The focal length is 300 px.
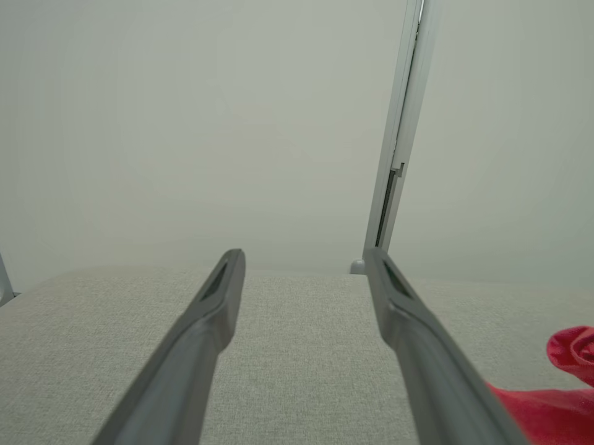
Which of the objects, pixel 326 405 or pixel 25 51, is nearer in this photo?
pixel 326 405

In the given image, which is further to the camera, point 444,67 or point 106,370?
point 444,67

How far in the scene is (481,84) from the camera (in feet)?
2.124

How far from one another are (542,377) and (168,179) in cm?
74.0

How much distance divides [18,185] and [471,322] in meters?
0.956

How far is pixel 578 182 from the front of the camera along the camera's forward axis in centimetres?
71.4

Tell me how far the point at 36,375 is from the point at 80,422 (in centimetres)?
7.6

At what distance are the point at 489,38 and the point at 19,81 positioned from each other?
0.989m

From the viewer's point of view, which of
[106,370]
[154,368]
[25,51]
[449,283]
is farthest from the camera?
[25,51]

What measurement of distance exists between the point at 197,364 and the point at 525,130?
86.1 cm

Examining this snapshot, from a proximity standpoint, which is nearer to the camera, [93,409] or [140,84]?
[93,409]

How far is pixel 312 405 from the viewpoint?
233 mm

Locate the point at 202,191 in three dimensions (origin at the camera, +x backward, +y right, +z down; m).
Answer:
(-0.724, -0.223, -0.071)

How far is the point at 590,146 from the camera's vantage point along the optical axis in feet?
2.246

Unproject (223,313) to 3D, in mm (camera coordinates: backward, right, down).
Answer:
(-77, -19, 23)

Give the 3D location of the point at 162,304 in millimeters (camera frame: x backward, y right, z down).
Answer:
(-358, -159, 97)

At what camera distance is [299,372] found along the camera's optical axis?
264 millimetres

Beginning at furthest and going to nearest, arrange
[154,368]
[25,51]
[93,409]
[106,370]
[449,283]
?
[25,51], [449,283], [106,370], [93,409], [154,368]

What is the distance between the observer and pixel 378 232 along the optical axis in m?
0.784

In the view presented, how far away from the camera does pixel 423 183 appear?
723 millimetres

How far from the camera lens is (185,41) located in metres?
0.623

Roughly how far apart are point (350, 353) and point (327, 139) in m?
0.510

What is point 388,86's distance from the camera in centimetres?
65.5
